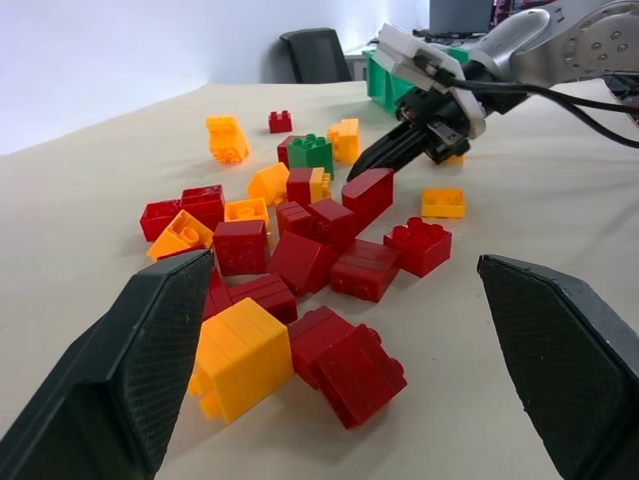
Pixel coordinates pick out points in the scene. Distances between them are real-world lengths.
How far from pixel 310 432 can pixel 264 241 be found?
0.409ft

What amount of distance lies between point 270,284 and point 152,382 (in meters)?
0.159

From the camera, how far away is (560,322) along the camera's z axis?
70 millimetres

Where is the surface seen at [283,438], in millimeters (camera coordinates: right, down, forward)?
(-15, 81, 161)

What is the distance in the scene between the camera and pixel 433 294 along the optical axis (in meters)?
0.233

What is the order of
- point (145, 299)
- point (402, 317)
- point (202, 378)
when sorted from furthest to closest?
point (402, 317), point (202, 378), point (145, 299)

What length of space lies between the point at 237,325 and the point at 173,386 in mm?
100

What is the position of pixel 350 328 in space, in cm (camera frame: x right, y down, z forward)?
(1.5, 4.0, 18.2)

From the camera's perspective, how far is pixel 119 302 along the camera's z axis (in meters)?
0.069

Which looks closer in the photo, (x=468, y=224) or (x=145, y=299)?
(x=145, y=299)

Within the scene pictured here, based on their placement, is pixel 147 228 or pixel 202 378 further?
pixel 147 228

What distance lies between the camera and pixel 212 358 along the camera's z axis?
15.9 centimetres

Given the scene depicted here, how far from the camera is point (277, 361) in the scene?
0.175m

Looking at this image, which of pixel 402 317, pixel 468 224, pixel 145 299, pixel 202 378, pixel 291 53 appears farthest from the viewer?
pixel 291 53

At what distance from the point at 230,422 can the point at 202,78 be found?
869 millimetres

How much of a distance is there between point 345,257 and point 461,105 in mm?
152

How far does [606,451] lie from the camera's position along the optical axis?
0.061m

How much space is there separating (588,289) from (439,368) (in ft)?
0.404

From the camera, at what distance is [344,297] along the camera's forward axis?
0.236 meters

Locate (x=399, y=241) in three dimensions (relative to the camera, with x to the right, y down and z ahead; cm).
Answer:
(5.1, 0.0, 24.7)

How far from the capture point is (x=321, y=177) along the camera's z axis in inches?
11.99

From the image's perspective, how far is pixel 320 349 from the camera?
0.172 m

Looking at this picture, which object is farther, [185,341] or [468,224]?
[468,224]
